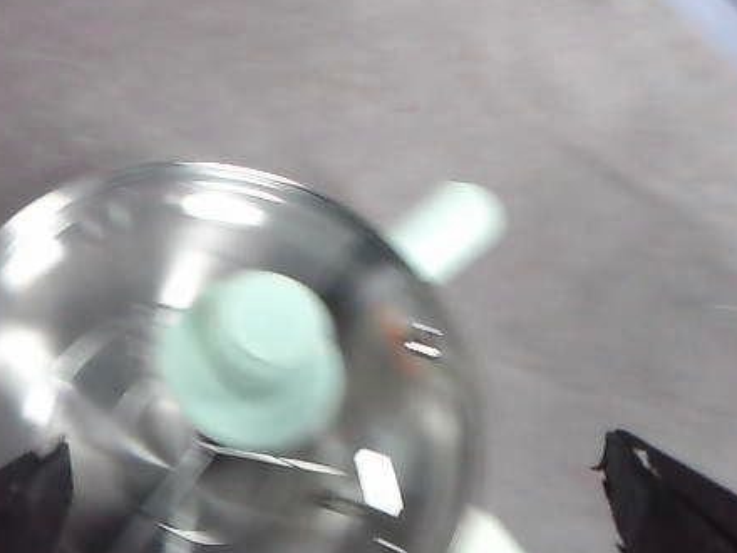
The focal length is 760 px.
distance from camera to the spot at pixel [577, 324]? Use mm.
477 millimetres.
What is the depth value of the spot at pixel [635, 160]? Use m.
0.581 metres.
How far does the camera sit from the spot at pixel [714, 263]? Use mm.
551 millimetres.
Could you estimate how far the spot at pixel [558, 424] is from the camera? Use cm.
43.4 centimetres.
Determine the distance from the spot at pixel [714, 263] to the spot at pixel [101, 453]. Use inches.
18.4 inches.
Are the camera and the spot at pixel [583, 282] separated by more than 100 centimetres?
No.
